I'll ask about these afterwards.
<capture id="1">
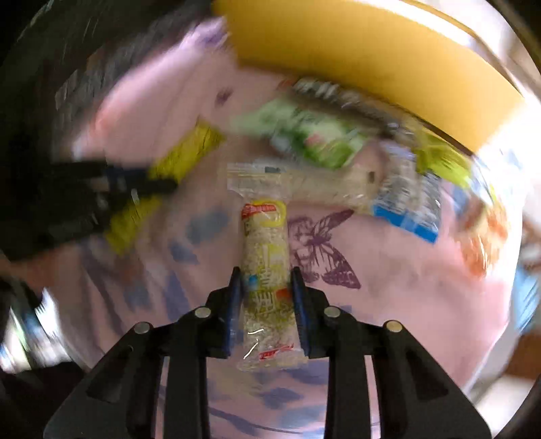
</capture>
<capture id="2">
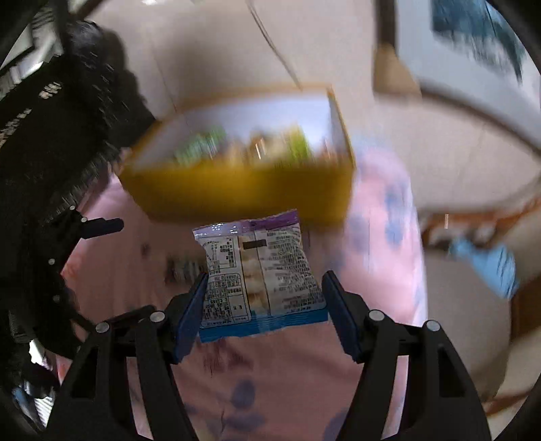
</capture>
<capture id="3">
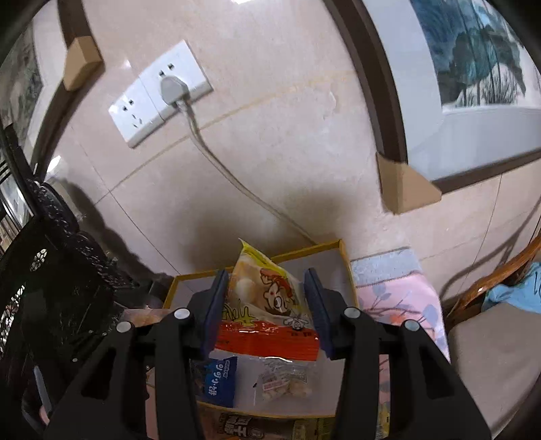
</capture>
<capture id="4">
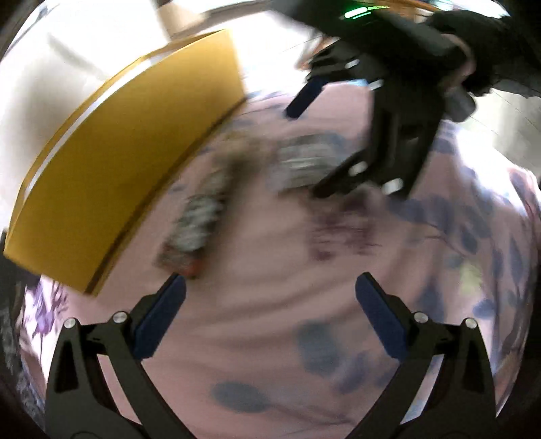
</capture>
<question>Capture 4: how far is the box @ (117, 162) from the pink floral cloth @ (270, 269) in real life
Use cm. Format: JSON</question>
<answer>{"estimate_cm": 16.9}</answer>
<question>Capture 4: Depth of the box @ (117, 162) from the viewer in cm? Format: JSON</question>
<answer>{"estimate_cm": 15.0}</answer>
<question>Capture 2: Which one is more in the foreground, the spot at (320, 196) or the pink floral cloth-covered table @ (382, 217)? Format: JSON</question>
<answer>{"estimate": "spot at (320, 196)"}</answer>
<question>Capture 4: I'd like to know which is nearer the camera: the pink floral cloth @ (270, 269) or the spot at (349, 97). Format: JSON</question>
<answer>{"estimate": "pink floral cloth @ (270, 269)"}</answer>
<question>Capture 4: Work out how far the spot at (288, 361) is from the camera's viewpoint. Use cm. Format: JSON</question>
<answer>{"estimate_cm": 12.8}</answer>
